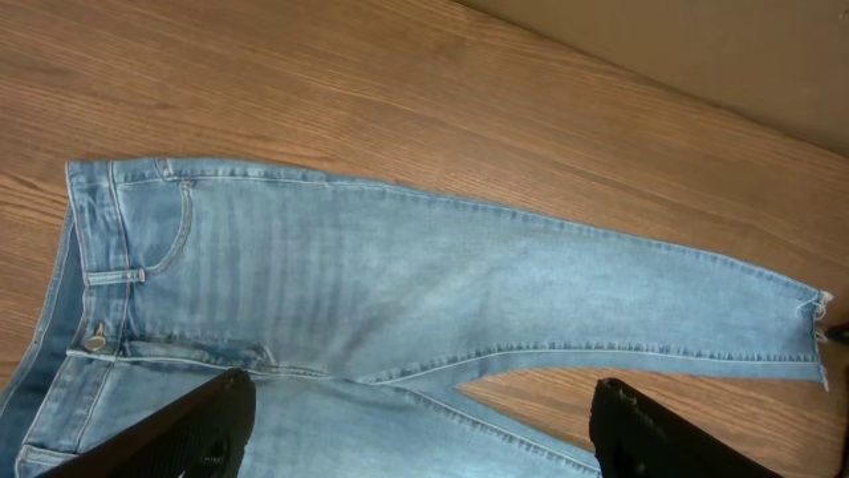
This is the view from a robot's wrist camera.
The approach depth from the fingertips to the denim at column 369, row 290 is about 33.3 centimeters.
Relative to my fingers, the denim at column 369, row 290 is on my left.
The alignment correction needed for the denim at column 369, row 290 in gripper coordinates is 6.3 centimeters left and 18.7 centimeters down.
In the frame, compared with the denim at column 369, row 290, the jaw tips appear lower.
